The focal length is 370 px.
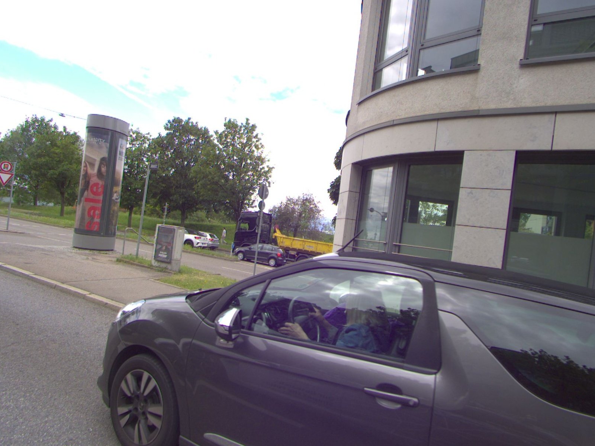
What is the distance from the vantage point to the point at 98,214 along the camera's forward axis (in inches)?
527

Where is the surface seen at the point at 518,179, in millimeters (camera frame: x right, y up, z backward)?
(2940, 555, -4952)

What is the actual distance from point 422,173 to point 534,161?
9.72ft

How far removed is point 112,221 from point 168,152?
32.3 m

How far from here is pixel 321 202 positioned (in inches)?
1592

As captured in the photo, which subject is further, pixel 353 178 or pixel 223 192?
pixel 223 192

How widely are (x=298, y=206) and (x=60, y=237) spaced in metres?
24.5

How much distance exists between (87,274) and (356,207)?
5946 millimetres

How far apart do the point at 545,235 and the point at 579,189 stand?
377 cm

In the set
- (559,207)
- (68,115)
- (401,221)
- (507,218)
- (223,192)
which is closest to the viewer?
(507,218)

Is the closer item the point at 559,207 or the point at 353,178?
the point at 353,178

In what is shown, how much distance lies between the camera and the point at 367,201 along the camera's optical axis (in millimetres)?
7054

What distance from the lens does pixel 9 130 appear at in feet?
167

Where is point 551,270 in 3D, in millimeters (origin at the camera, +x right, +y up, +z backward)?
(3233, -581, -4723)

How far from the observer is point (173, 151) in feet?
135

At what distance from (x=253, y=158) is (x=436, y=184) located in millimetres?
25687

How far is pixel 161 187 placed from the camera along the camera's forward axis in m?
38.6

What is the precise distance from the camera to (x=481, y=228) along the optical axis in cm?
494

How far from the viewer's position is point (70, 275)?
748 centimetres

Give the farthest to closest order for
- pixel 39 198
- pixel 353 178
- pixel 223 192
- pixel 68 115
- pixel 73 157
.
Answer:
1. pixel 39 198
2. pixel 73 157
3. pixel 68 115
4. pixel 223 192
5. pixel 353 178

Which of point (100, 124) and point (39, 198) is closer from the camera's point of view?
point (100, 124)

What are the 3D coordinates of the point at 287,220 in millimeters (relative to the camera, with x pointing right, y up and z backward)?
(-1080, 270, -39073)

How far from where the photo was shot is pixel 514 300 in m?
1.63
